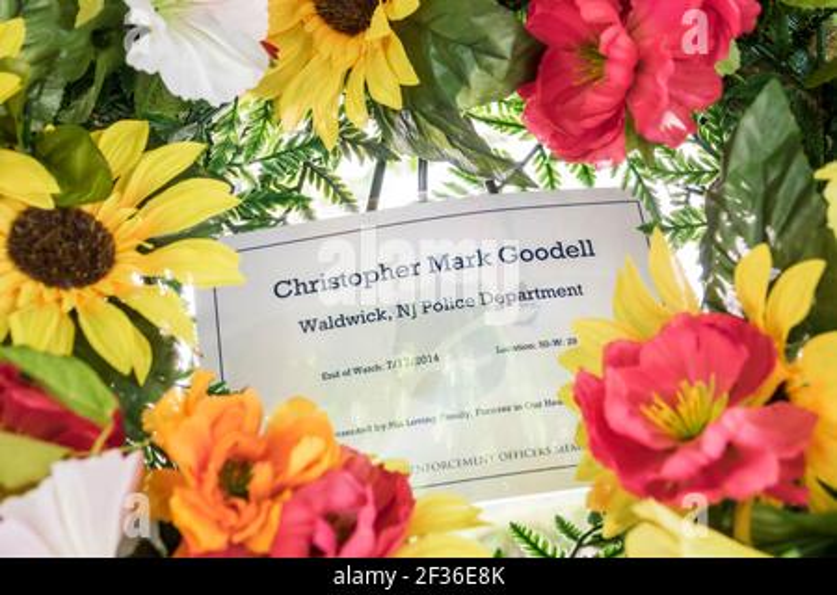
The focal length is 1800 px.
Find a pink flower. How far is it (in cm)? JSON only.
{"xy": [694, 415], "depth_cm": 76.2}
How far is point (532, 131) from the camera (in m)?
0.93
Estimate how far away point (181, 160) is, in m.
0.89
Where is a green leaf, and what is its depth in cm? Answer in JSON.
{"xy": [445, 140], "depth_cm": 93.3}
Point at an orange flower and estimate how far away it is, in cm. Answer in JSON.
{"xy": [237, 463], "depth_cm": 76.4}
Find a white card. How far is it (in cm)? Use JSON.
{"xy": [432, 328], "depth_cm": 90.2}
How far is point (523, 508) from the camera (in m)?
0.89
